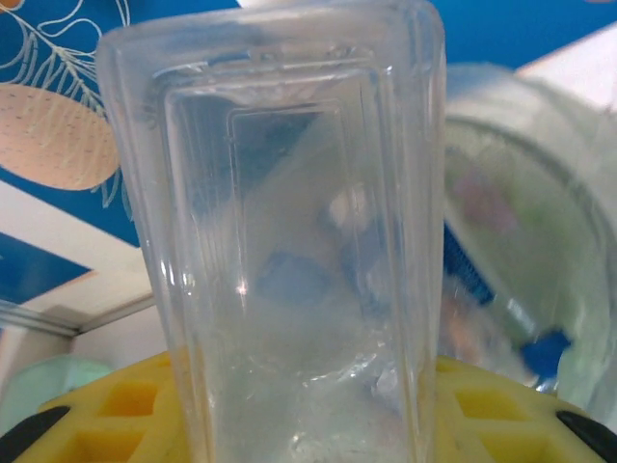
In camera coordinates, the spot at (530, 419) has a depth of 6.2 cm.
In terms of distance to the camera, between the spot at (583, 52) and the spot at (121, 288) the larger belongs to the spot at (121, 288).
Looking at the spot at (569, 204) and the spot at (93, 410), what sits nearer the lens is the spot at (93, 410).
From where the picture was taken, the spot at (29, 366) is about 76.0 cm away.
